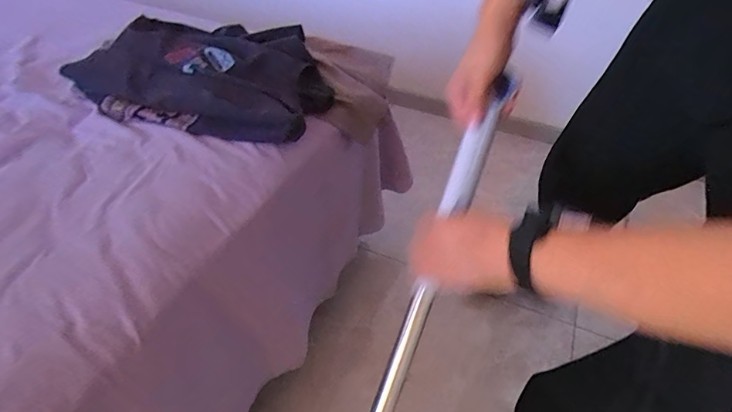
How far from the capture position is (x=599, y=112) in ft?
1.936

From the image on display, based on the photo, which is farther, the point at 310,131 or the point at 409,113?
the point at 409,113

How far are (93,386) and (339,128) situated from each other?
0.516 metres

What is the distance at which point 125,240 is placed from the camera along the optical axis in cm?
54.2

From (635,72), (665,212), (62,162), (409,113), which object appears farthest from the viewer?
(409,113)

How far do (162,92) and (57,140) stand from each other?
6.40 inches

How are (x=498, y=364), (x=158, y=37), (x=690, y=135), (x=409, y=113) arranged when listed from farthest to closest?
(x=409, y=113) → (x=498, y=364) → (x=158, y=37) → (x=690, y=135)

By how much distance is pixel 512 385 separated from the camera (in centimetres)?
96.8

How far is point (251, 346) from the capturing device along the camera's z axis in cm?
76.0

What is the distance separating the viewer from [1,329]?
448mm

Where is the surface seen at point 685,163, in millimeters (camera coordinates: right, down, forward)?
(343, -46, 462)

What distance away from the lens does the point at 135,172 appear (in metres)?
0.611

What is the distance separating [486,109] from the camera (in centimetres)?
49.6

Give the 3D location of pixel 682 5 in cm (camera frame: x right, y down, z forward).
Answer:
(34.1, -21.7, 45.4)

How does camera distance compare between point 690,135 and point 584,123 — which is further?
point 584,123

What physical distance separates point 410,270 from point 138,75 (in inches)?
35.63

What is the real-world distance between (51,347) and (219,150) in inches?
12.77

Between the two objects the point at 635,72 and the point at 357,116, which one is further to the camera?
the point at 357,116

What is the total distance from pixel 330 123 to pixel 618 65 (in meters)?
0.443

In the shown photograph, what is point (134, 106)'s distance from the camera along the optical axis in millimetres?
690

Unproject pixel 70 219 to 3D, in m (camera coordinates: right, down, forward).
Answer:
(-0.360, 0.015, 0.546)

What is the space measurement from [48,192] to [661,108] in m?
0.751

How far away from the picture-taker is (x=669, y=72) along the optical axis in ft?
1.545
